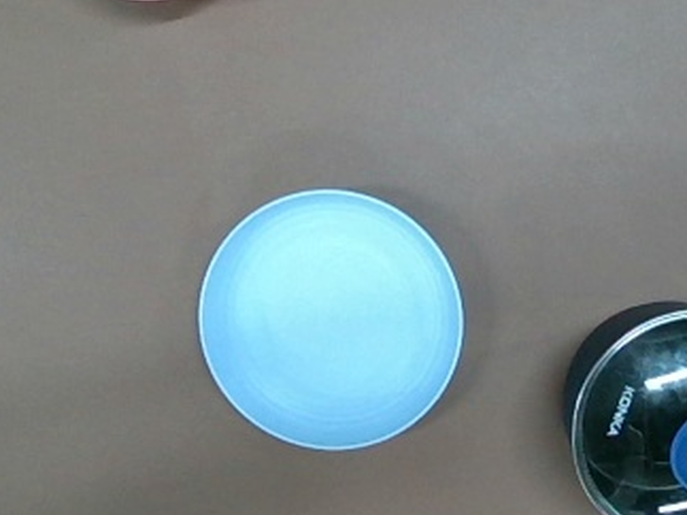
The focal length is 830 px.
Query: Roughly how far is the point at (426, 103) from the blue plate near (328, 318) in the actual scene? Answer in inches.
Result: 7.1
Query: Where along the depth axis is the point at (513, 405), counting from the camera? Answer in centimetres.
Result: 63.5
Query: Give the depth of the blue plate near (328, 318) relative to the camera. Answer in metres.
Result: 0.642
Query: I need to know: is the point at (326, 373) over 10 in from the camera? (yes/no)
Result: Yes
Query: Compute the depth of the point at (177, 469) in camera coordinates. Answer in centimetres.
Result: 66.9
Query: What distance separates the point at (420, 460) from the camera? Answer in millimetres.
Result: 647
